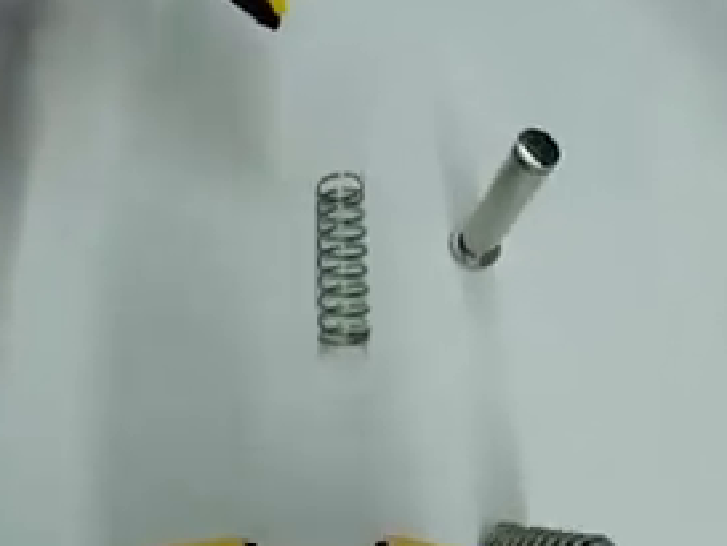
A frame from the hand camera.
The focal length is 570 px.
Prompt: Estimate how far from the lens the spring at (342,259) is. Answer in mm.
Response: 173 millimeters.

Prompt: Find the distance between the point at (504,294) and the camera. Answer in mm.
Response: 177 millimeters.

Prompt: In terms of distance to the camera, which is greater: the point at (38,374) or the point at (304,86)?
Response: The point at (304,86).

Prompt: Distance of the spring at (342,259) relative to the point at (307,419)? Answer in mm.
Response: 50 millimeters.

